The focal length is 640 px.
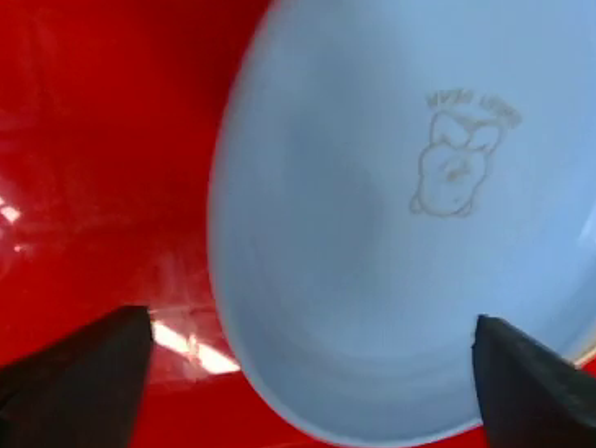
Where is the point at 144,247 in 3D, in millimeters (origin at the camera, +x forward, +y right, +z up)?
(252, -59, -9)

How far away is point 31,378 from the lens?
10.0cm

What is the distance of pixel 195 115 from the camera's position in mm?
236

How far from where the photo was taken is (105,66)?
0.732ft

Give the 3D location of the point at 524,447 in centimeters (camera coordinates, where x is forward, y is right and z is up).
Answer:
(10.0, 3.7, -3.6)

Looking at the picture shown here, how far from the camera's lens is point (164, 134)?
0.777ft

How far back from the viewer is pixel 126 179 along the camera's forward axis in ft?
0.787

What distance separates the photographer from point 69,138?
0.230m

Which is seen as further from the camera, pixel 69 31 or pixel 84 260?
pixel 84 260

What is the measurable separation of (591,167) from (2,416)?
0.203m

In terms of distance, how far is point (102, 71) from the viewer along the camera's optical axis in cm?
22.3

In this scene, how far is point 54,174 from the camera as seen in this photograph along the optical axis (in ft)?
0.766

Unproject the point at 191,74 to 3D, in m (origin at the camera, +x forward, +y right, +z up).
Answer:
(0.231, -0.037, 0.052)

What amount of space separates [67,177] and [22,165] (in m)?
0.015

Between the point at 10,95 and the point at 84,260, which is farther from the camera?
the point at 84,260

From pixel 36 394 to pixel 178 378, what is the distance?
0.191 m

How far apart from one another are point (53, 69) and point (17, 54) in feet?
0.038

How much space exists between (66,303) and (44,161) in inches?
2.26

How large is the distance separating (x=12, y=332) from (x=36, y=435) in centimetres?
17.4

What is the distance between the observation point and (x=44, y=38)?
0.216 meters
